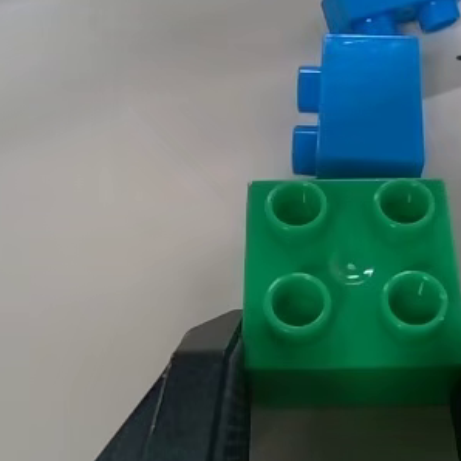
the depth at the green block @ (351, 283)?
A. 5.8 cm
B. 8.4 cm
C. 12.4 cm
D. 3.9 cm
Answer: B
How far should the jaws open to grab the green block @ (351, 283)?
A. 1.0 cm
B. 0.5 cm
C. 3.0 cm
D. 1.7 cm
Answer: C
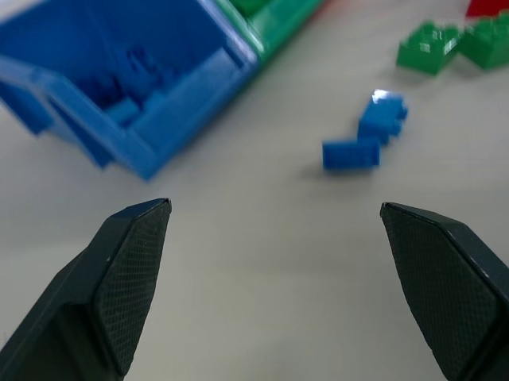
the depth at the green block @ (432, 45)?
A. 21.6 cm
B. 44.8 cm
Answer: A
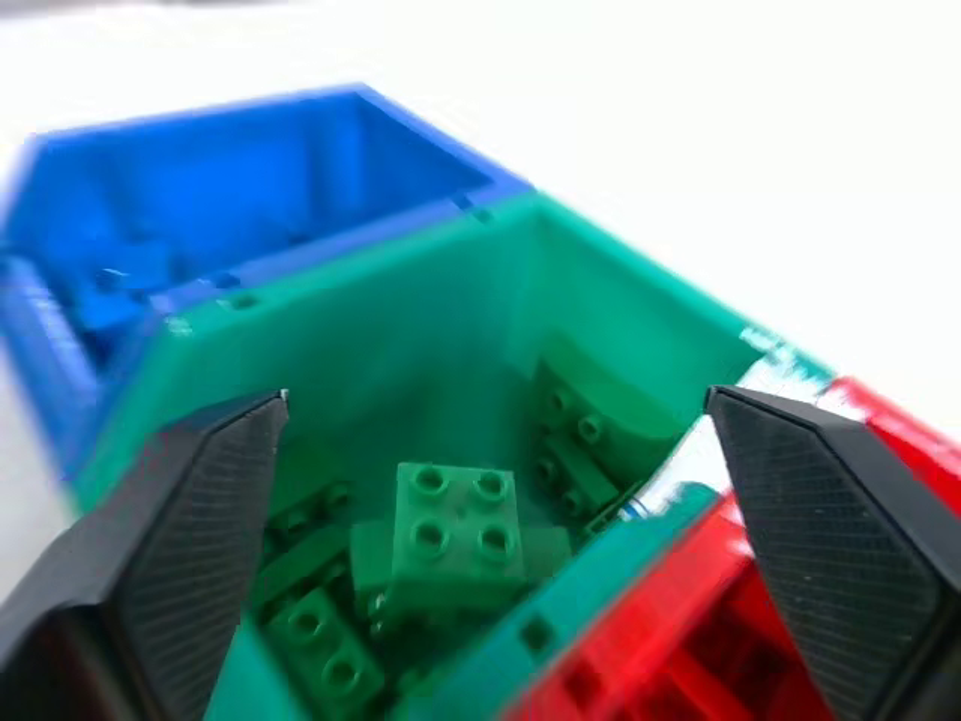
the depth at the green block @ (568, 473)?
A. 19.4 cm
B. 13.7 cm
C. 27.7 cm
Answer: A
